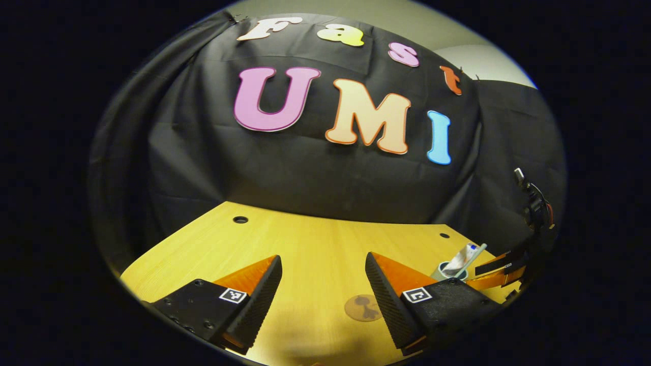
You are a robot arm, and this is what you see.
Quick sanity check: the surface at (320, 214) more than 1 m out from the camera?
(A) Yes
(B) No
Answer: (B) No
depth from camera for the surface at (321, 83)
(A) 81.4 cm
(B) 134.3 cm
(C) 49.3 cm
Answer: (C) 49.3 cm
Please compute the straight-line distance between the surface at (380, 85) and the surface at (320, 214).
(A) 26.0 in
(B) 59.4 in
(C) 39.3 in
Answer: (A) 26.0 in
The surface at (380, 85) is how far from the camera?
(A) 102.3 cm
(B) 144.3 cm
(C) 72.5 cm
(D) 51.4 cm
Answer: (D) 51.4 cm
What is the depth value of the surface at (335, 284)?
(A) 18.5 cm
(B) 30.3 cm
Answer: (B) 30.3 cm
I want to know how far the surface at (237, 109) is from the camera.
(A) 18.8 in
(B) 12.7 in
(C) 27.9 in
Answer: (A) 18.8 in
